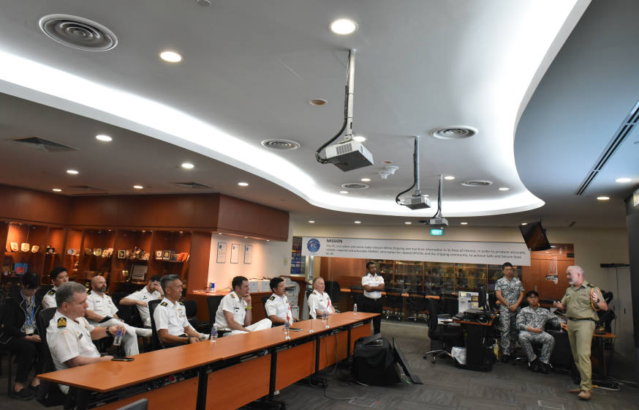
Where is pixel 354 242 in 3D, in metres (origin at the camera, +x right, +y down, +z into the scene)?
(0.96, 1.02, 11.35)

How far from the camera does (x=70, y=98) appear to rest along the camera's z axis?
153 inches

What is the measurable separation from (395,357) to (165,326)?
9.62 feet

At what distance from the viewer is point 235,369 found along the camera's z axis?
3.63 metres

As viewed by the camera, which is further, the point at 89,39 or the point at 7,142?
the point at 7,142

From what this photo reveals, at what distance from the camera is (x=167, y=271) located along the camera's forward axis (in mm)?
8633

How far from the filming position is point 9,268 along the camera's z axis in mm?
8547

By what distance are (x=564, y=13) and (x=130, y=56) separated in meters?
3.21

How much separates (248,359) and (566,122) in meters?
3.44

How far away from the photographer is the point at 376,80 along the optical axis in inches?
146

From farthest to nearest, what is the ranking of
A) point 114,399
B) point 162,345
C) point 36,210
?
point 36,210 > point 162,345 > point 114,399

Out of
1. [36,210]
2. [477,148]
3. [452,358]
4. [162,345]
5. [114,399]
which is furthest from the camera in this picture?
[36,210]

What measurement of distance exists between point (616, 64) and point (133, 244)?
29.4 ft

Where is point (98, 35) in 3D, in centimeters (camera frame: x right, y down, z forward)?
(-164, -125, 310)

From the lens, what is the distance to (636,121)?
3.36 metres

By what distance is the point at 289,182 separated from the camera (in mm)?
7883

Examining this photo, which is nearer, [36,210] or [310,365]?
[310,365]

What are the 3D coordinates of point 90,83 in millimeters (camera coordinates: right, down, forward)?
(-2190, -1156, 3994)

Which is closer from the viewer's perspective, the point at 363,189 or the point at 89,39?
the point at 89,39

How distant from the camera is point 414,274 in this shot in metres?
12.7

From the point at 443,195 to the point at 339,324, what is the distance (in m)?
4.52

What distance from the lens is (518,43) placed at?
10.2 ft

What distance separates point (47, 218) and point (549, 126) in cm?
939
